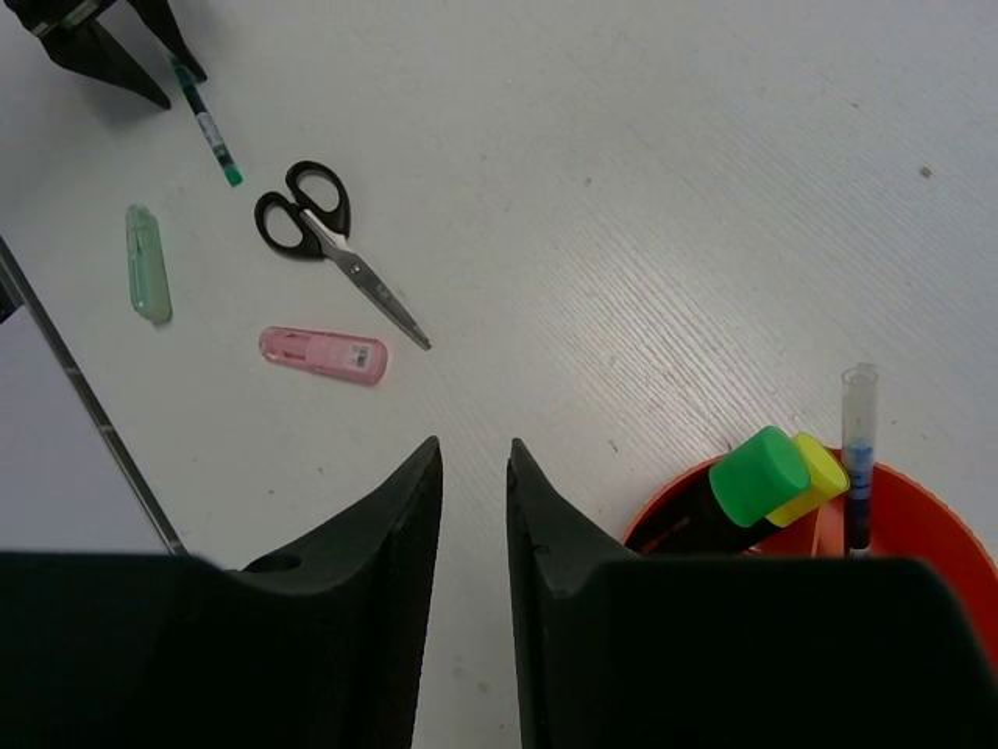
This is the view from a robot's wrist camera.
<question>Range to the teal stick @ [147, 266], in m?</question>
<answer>0.406 meters.</answer>
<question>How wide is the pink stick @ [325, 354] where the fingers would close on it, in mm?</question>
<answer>26 millimeters.</answer>
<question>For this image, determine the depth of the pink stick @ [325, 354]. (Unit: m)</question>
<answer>0.374 meters.</answer>
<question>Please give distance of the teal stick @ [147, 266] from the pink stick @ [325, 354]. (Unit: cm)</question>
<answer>14.7 centimeters.</answer>
